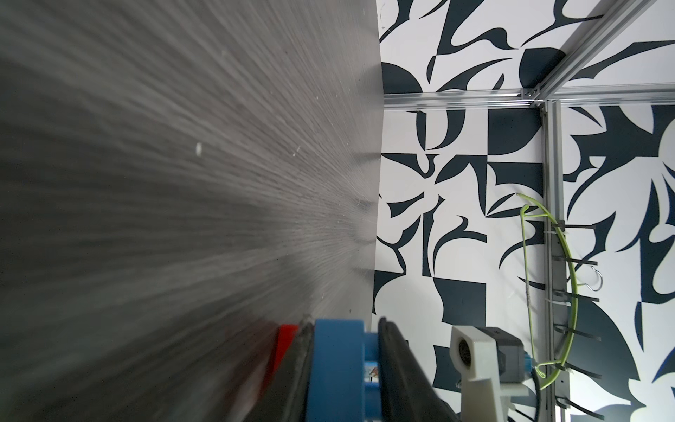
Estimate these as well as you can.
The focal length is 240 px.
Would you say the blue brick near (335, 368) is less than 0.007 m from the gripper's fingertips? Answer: nope
